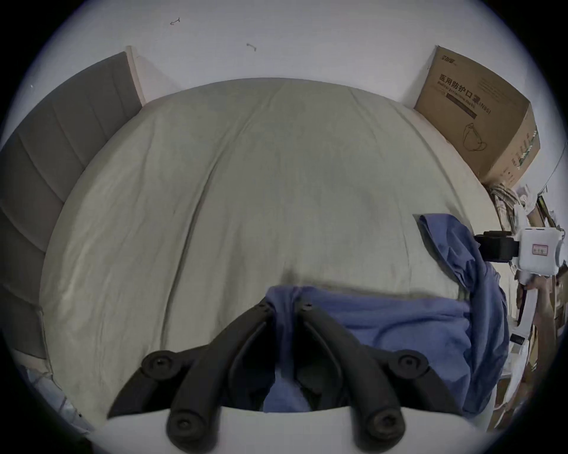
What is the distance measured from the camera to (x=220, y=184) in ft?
0.670

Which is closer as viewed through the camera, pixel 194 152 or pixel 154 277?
pixel 154 277

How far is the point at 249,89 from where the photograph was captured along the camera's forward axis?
0.436m

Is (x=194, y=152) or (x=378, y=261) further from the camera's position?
(x=194, y=152)

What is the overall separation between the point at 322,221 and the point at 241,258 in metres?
0.095

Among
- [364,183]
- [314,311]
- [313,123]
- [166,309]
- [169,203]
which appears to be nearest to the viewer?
[314,311]

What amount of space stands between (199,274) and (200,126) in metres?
0.313

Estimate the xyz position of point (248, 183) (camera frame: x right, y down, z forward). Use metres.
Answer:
(-0.046, -0.056, 0.207)

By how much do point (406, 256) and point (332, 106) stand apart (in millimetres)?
425

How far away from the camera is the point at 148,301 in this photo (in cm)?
12.7

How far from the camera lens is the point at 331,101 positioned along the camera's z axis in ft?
1.317

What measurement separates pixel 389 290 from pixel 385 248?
0.050 m

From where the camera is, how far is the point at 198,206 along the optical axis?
0.186m

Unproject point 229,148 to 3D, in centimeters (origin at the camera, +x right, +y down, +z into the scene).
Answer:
(-8.9, -12.9, 24.4)

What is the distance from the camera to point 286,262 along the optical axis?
0.160 m

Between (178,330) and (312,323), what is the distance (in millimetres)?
131

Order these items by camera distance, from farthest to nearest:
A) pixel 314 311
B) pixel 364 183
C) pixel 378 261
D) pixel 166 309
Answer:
pixel 364 183, pixel 378 261, pixel 166 309, pixel 314 311

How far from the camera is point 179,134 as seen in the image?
275mm

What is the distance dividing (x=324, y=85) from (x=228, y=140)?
0.585 m

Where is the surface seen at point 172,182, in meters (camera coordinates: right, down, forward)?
(-0.162, -0.066, 0.204)

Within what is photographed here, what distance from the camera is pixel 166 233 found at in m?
0.166

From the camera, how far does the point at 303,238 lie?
0.569 feet

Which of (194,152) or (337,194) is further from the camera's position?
(194,152)
